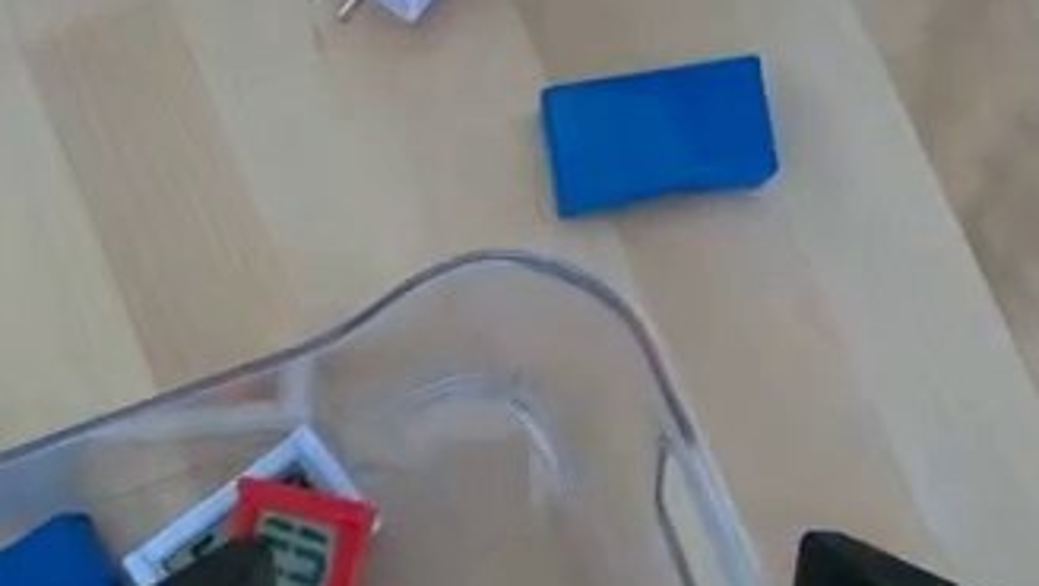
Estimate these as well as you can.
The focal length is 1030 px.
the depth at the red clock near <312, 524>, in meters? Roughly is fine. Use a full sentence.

The camera sees the red clock near <312, 524> at a depth of 0.26 m.

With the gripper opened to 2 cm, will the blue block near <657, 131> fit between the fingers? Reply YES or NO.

NO

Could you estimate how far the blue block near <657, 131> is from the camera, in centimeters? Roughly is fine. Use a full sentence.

In camera coordinates, the blue block near <657, 131> has a depth of 29 cm.

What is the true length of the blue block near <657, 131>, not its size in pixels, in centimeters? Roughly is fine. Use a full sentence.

Measured end to end, the blue block near <657, 131> is approximately 6 cm.

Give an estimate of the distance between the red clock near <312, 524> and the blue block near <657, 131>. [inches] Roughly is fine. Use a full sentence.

The distance of the red clock near <312, 524> from the blue block near <657, 131> is about 6 in.

